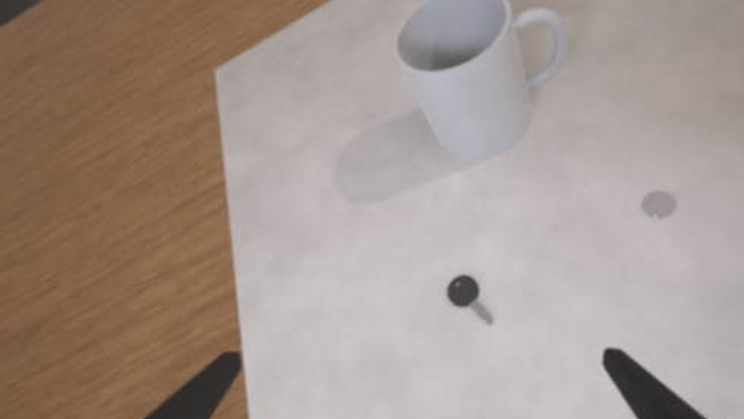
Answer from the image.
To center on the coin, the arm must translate right.
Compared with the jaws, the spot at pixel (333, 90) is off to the left.
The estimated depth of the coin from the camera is 30.1 cm.
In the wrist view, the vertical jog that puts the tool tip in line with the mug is 7.8 cm up.
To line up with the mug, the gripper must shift right.
